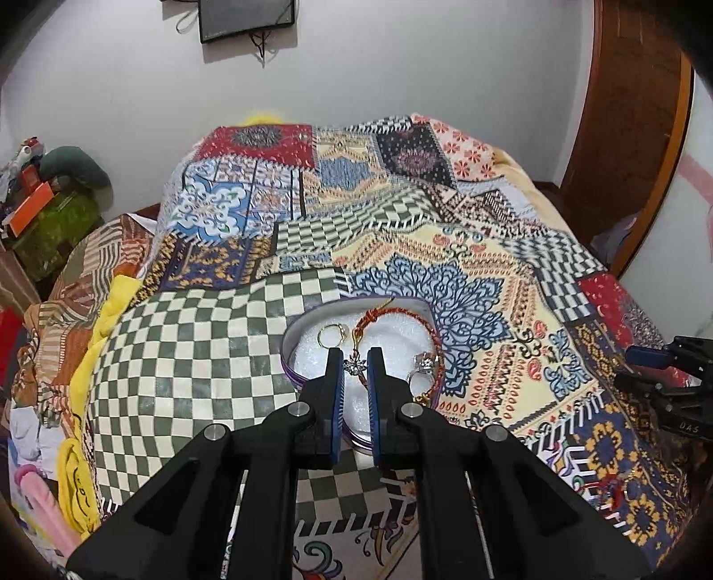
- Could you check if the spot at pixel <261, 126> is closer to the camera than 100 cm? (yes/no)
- Yes.
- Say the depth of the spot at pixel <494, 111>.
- About 122.0 cm.
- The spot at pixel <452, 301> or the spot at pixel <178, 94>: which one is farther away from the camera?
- The spot at pixel <178, 94>.
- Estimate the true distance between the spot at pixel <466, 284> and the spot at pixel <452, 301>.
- About 2.3 cm.
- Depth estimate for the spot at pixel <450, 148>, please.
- About 54.5 cm.
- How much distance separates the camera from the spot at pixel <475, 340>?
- About 18.0 cm.
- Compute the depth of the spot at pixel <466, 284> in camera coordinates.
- About 22.7 cm.
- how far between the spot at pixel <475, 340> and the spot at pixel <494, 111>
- About 166.1 cm.
